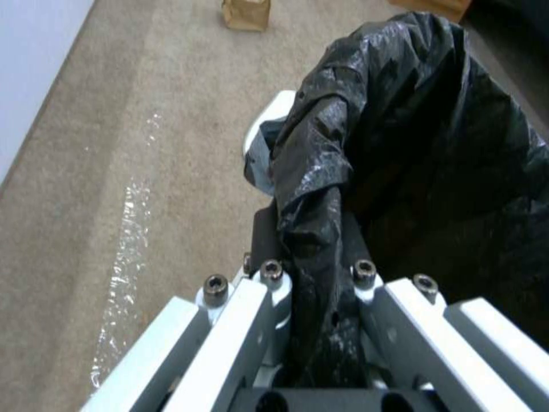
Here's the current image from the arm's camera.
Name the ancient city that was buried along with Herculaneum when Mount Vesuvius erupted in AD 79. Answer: The city was Pompeii.
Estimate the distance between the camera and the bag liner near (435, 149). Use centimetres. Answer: 18.0 cm
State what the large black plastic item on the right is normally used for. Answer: Lining a bin to hold rubbish
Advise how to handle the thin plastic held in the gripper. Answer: Pull gently so it doesn't tear
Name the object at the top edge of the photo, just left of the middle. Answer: A brown paper bag
